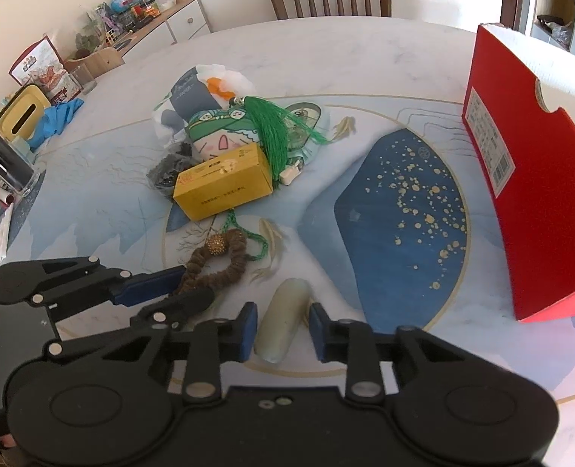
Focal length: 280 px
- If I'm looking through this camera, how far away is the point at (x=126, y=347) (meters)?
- about 0.071 meters
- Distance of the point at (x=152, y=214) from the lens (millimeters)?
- about 246 millimeters
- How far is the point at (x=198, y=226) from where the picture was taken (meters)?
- about 0.226 meters
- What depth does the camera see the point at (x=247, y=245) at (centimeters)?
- about 20.7 centimeters
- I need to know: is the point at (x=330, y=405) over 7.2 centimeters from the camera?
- nope
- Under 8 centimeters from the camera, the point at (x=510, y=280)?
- nope
